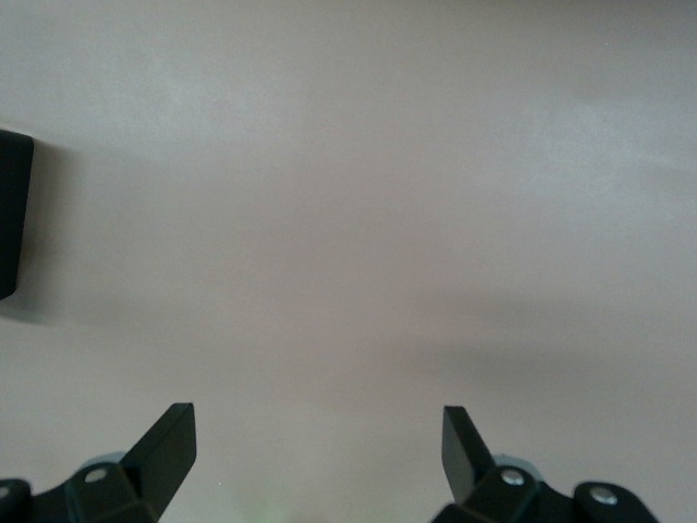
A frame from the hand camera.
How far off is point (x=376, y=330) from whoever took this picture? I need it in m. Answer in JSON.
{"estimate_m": 0.587}
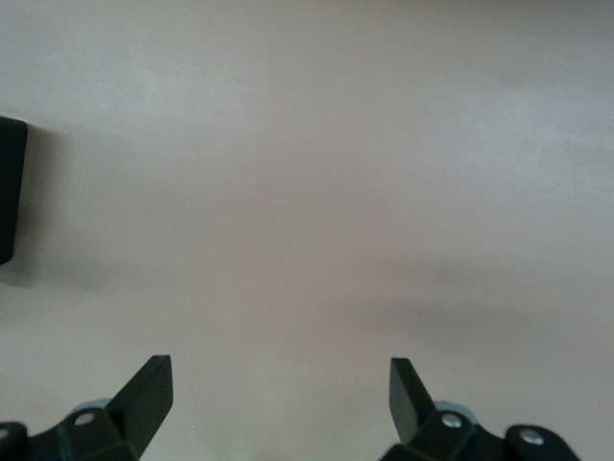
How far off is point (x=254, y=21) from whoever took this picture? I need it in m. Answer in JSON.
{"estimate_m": 0.516}
